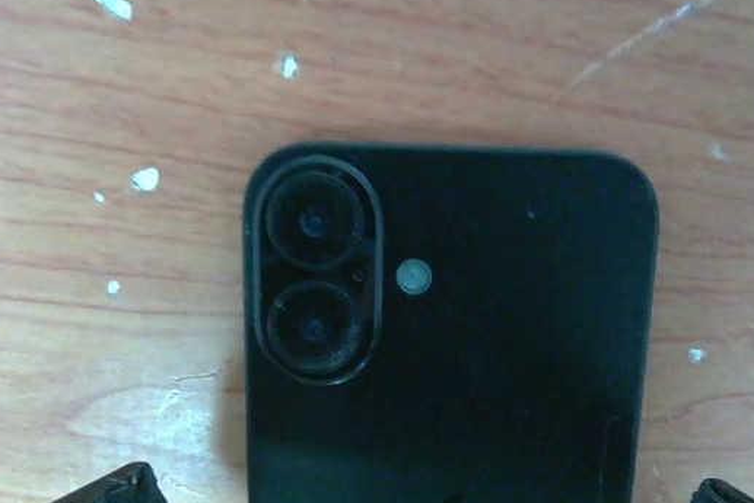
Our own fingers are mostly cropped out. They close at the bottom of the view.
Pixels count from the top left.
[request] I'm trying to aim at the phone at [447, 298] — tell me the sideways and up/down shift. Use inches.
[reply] right by 0 inches, up by 1 inch
